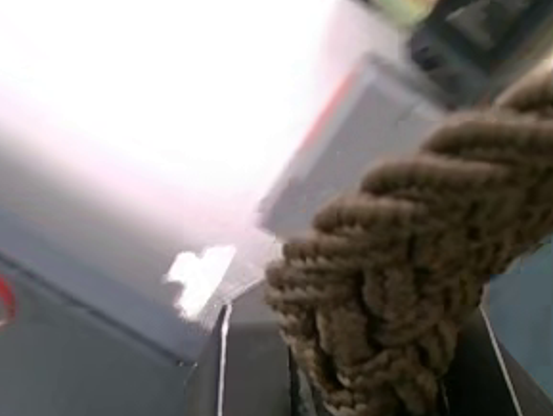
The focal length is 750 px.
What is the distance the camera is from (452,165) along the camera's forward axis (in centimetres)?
5.8

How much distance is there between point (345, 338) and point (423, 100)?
63.9cm

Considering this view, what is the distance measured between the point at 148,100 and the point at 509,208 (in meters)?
0.874

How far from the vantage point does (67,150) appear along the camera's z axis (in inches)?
38.90

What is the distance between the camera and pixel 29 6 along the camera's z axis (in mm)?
889

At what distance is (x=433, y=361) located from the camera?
0.063 meters

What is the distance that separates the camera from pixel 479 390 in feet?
0.211

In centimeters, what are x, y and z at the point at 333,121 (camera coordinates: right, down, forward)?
(5.5, -8.1, 71.9)

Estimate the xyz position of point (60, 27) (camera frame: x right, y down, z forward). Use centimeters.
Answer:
(-24.8, -20.6, 89.1)

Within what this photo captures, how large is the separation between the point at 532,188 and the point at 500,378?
0.058 ft

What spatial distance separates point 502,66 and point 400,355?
0.613 m

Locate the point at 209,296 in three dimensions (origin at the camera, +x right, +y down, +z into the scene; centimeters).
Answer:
(-5.9, 7.9, 66.9)

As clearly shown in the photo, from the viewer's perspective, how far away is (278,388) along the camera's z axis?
0.066 meters

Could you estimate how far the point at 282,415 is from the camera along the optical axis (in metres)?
0.063

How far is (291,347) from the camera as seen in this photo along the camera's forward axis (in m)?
0.066

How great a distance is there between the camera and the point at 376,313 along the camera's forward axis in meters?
0.061

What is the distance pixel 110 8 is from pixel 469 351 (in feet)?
2.797
